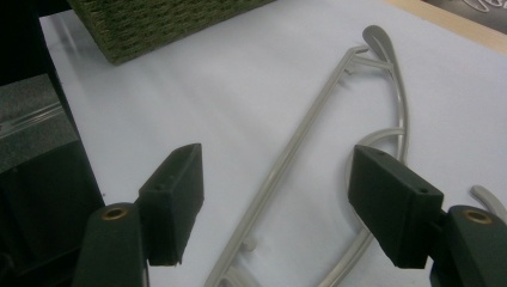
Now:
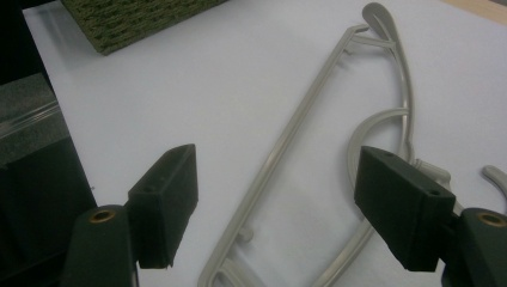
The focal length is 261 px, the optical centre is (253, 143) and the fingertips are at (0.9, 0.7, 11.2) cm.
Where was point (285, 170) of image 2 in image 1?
[287, 184]
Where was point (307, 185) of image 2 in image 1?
[308, 199]
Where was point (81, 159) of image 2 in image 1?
[92, 163]
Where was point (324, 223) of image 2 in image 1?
[323, 235]
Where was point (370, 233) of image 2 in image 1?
[365, 246]
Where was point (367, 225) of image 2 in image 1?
[363, 237]
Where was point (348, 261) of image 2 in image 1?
[344, 271]
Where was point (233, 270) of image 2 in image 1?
[237, 278]
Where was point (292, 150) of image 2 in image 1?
[294, 164]
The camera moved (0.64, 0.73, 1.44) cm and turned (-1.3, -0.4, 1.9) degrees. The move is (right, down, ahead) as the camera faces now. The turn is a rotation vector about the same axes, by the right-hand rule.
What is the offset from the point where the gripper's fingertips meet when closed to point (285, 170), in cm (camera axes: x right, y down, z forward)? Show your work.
In image 1: (287, 184)
Lens distortion: small
Corrected for the turn = (287, 184) rotated by (1.3, 0.4, -1.9) degrees = (290, 177)
Parallax in y = 177 − 170 = 7 px, too small to triangulate
Depth ≈ 23.0 cm
Right of the camera = (x − centre x) × depth ÷ focal length = (285 − 253) × 23.0 ÷ 261 = 2.8 cm
Down from the camera = (y − centre y) × depth ÷ focal length = (170 − 143) × 23.0 ÷ 261 = 2.4 cm
Offset = (right, down, depth) − fingertips = (2.8, 2.4, 23.0) − (0.9, 0.7, 11.2) = (1.9, 1.7, 11.8) cm
Between the fingers? no
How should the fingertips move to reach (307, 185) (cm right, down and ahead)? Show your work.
In image 1: (308, 199)
Lens distortion: small
Corrected for the turn = (308, 199) rotated by (1.3, 0.4, -1.9) degrees = (311, 191)
Parallax in y = 191 − 185 = 6 px, too small to triangulate
Depth ≈ 22.0 cm
Right of the camera = (x − centre x) × depth ÷ focal length = (307 − 253) × 22.0 ÷ 261 = 4.6 cm
Down from the camera = (y − centre y) × depth ÷ focal length = (185 − 143) × 22.0 ÷ 261 = 3.5 cm
Offset = (right, down, depth) − fingertips = (4.6, 3.5, 22.0) − (0.9, 0.7, 11.2) = (3.7, 2.8, 10.8) cm
Between the fingers? no
